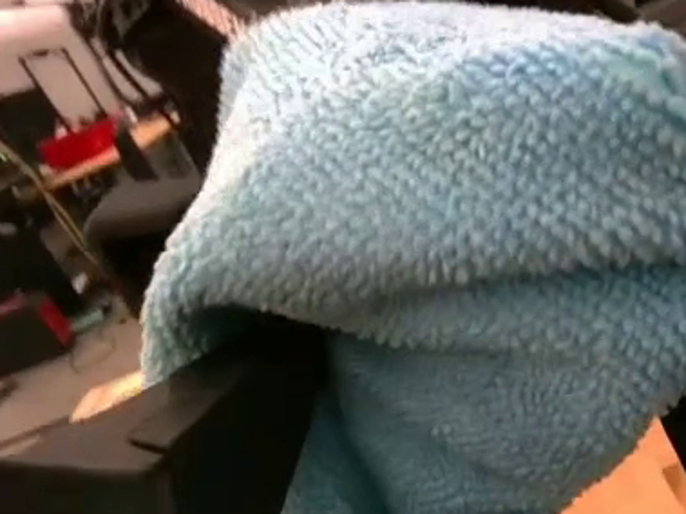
Q1. What's the z-distance of the point at (549, 391) from the camera, in centimeters? Round it. Write numbers in words.
A1. Seven centimetres.

Q2. What's the z-distance of the point at (241, 187) from the camera, in centimeters? Round it. Write numbers in words.
A2. Seven centimetres.

Q3. What's the z-distance of the point at (370, 480) from the camera, in centimeters? Round it. Write numbers in words.
A3. Ten centimetres.

Q4. What's the z-distance of the point at (154, 42) from the camera, in centimeters? Round it. Write numbers in words.
A4. Forty-one centimetres.

Q5. What's the z-distance of the point at (511, 87) from the camera, in centimeters? Round it. Write numbers in words.
A5. Six centimetres.

